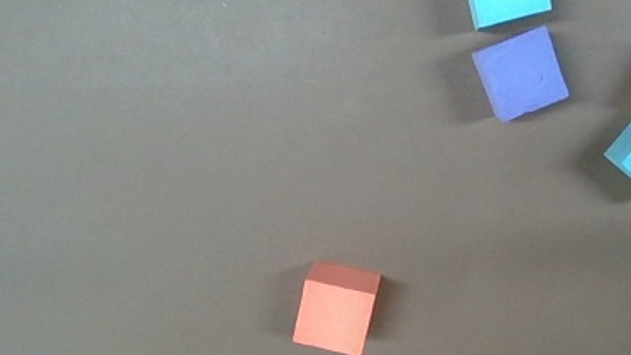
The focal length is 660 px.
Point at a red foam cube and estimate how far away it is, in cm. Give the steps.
Pixel: (339, 291)
Edge pixels: (326, 349), (346, 265)
Apparent size = √((346 - 326)² + (349 - 265)²) = 86 px
True size ≈ 7.8 cm
Depth = focal length × true size / apparent size = 660 × 7.8 / 86 = 59.9 cm
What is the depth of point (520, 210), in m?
0.607
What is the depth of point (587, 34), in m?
0.575
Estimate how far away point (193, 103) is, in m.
0.596
